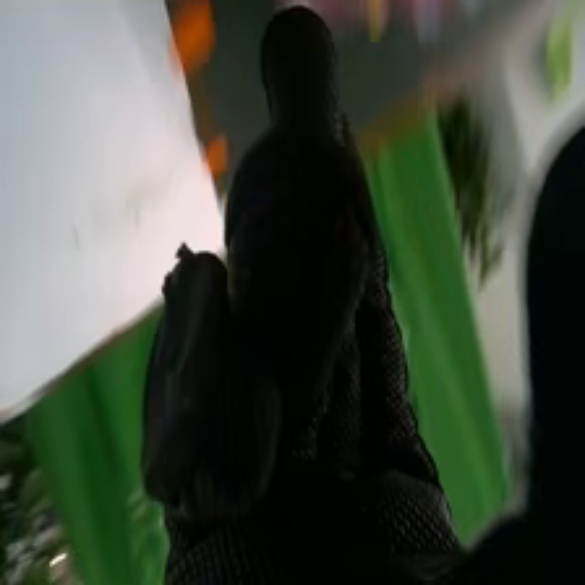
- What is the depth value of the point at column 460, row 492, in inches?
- 53.9in.
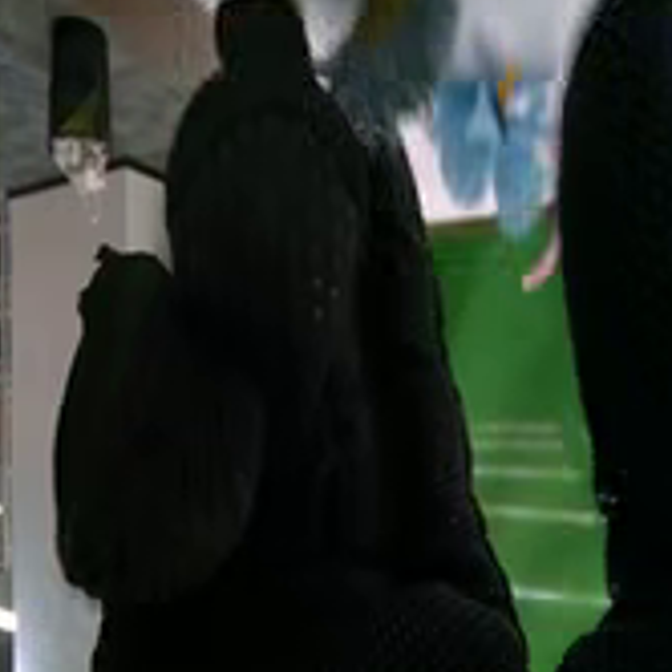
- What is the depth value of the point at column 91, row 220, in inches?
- 113.4in.
